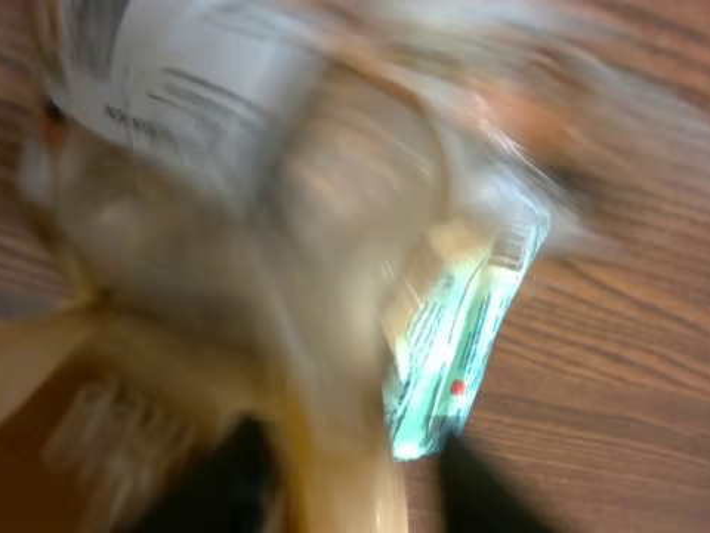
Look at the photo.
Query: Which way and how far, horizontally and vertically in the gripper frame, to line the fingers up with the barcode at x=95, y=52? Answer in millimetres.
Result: 74 mm left / 67 mm up
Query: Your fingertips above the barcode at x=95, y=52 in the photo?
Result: no
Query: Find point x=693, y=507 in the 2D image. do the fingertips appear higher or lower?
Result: higher
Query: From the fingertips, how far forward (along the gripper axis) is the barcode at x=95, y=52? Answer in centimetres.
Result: approximately 8.3 cm
